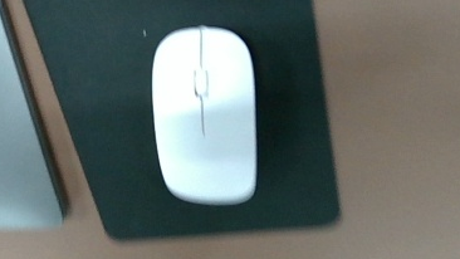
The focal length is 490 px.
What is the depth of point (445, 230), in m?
0.298
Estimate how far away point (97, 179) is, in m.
0.329
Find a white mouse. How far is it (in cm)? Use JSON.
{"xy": [204, 96], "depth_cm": 27.1}
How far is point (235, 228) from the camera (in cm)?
32.5
